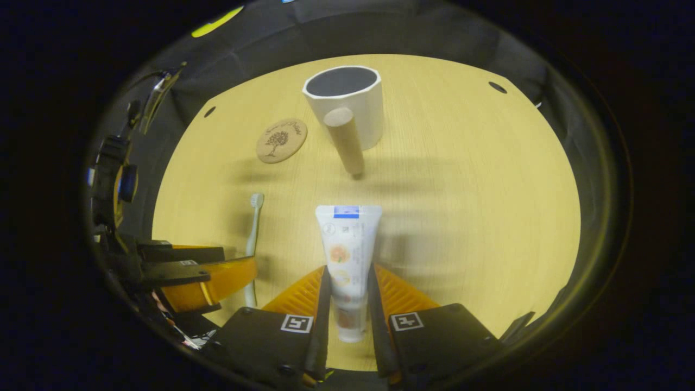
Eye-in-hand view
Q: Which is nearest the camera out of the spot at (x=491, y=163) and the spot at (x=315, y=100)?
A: the spot at (x=315, y=100)
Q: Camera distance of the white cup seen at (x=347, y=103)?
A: 12.5 cm
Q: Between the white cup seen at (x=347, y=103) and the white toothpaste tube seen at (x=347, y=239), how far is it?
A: 12.2 cm
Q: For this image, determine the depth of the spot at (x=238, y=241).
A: 19.9 cm
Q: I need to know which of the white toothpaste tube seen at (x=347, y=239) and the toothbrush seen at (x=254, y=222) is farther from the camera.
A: the toothbrush
